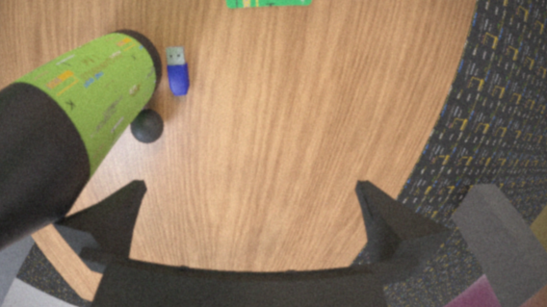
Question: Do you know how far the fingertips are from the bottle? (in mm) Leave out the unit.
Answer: 92

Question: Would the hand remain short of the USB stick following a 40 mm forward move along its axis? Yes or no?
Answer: Yes

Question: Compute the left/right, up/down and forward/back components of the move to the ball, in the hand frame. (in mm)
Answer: left 72, up 4, forward 49

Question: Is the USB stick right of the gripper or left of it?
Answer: left

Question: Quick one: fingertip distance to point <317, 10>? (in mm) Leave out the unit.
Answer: 116

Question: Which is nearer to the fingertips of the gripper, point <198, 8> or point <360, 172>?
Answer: point <198, 8>

